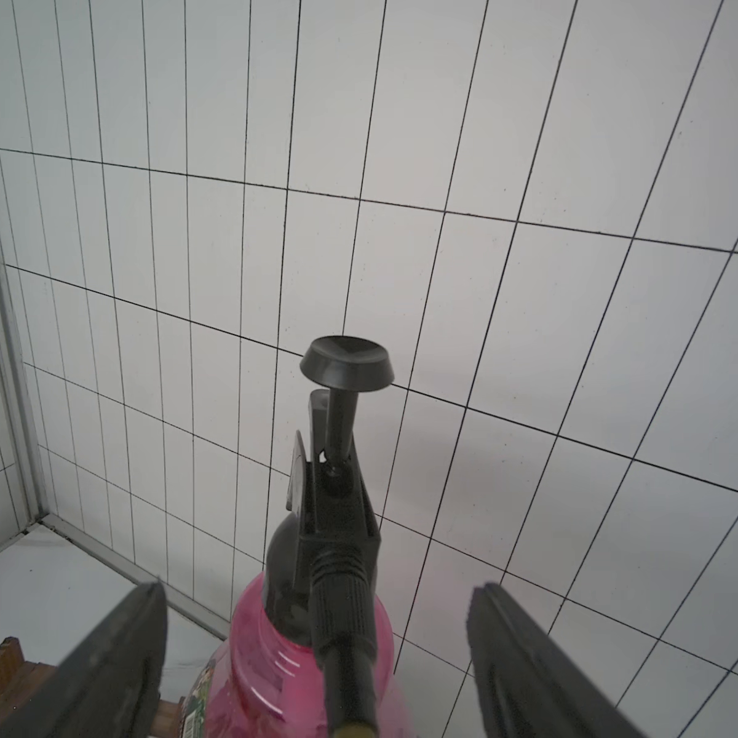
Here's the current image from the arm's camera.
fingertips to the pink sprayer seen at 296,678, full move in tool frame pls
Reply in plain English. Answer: 1.0 cm left, 9.9 cm down and 4.0 cm forward to get there.
